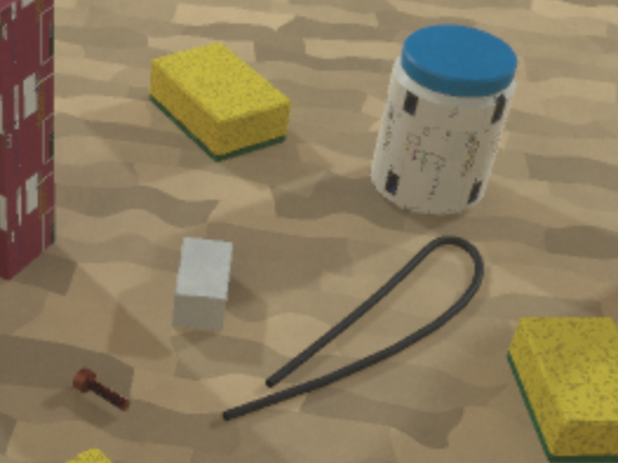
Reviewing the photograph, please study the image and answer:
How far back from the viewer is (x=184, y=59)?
3.328 feet

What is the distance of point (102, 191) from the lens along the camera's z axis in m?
0.920

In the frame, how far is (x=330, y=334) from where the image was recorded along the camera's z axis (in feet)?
2.672

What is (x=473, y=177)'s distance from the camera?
36.66 inches

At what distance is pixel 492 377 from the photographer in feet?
2.669

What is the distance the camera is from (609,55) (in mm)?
1190
